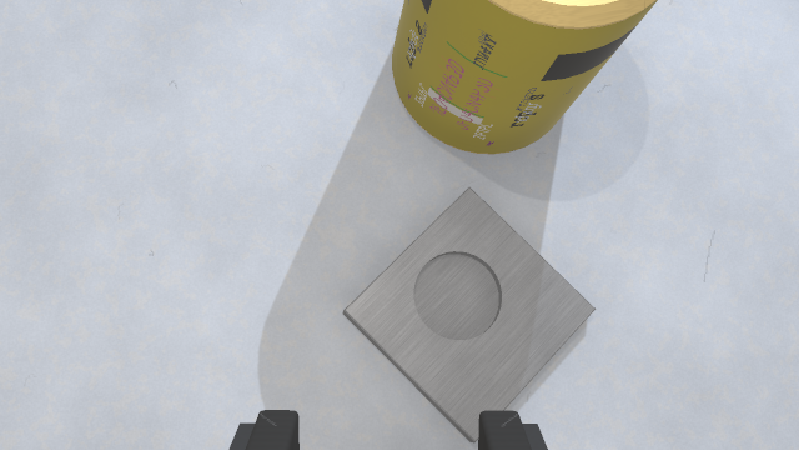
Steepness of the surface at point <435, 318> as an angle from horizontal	0 deg
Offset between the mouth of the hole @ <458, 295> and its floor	0.005 m
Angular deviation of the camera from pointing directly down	16 deg
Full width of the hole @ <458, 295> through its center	0.033 m
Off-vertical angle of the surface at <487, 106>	0 deg
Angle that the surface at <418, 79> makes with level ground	90 deg
